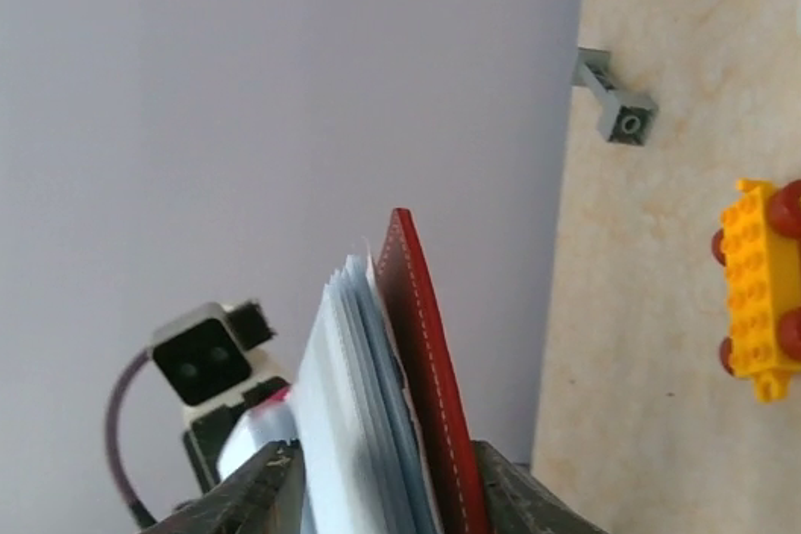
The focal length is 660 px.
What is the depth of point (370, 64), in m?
0.71
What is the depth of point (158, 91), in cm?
68.6
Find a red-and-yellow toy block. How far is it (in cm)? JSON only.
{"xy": [786, 332], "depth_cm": 31.1}
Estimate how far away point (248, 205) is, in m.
0.71
